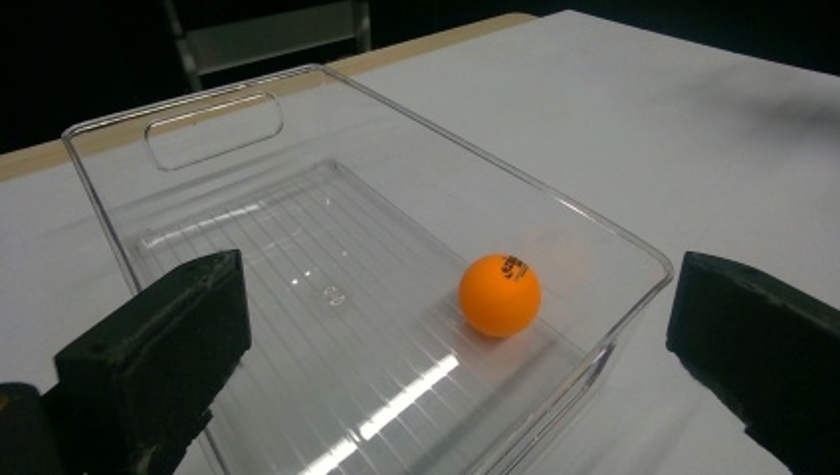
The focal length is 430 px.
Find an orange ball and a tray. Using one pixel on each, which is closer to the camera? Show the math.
Orange ball: pixel (500, 295), depth ~ 19.7 cm
Tray: pixel (282, 167), depth ~ 34.3 cm
Compare the depths: 19.7 < 34.3
Closer: orange ball
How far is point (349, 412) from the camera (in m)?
0.196
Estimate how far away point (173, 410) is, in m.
0.063
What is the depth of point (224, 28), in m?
1.638
